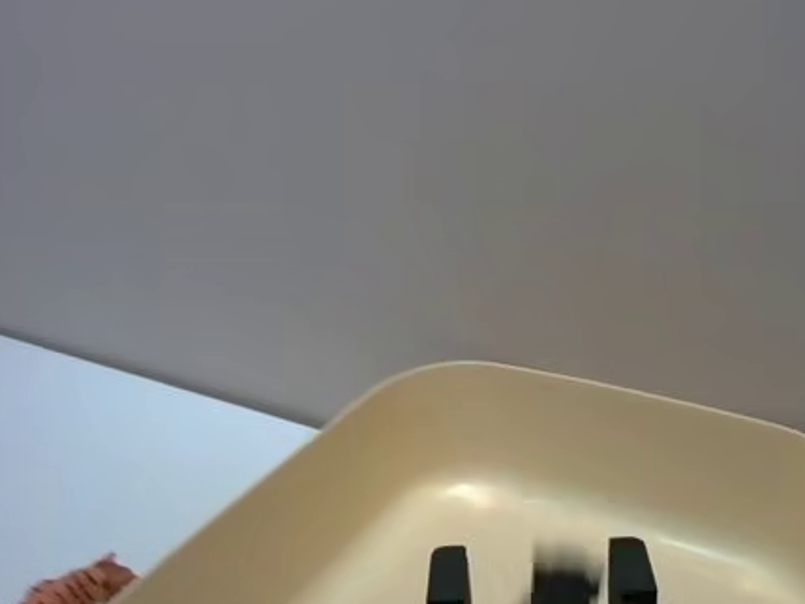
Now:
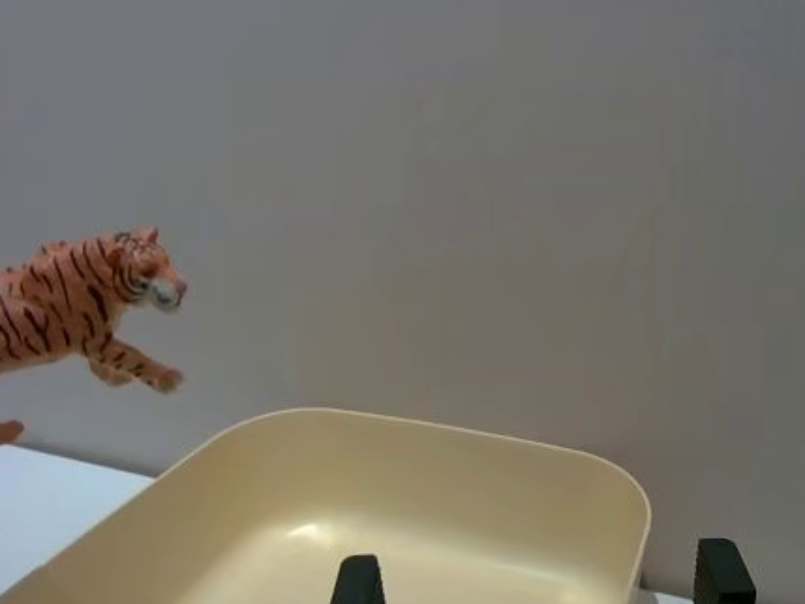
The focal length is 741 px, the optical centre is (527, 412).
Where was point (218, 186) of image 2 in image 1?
[384, 110]
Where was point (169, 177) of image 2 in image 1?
[330, 100]
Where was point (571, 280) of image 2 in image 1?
[798, 224]
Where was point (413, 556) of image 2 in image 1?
[577, 525]
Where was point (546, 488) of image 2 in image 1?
[738, 465]
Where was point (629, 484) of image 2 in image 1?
out of view
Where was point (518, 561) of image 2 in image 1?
[695, 542]
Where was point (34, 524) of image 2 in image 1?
[182, 467]
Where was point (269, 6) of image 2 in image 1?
out of view
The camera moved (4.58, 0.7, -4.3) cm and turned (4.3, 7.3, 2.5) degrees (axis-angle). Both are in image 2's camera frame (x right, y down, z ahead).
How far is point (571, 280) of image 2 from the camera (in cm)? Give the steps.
In image 1: (798, 224)
Lens distortion: small
With the camera's turn undone = (798, 224) rotated by (-4.3, -7.3, -2.5) degrees = (685, 279)
Disparity in x = 685 - 571 = 114 px
Pixels from centre = 685 - 527 = 158 px
Depth = (focal length * move right - pixels from centre * move ahead) / disparity = (741 * 4.58 - 158 * (-4.3)) / 114 = (3393.78 - (-679.4)) / 114 = 4073.18 / 114 = 35.7 cm
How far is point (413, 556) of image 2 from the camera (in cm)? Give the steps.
In image 1: (577, 525)
Lens distortion: small
With the camera's turn undone = (577, 525) rotated by (-4.3, -7.3, -2.5) degrees = (489, 582)
Disparity in x = 489 - 413 = 76 px
Pixels from centre = 489 - 527 = -38 px
Depth = (focal length * move right - pixels from centre * move ahead) / disparity = (741 * 4.58 - (-38) * (-4.3)) / 76 = (3393.78 - 163.4) / 76 = 3230.38 / 76 = 42.5 cm
